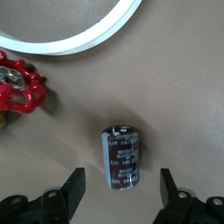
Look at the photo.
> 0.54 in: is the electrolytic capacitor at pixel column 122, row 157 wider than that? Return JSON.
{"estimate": true}
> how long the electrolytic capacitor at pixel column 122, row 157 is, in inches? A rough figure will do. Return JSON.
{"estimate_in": 2}
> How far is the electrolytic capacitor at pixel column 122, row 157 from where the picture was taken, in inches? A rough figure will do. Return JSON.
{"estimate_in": 6}
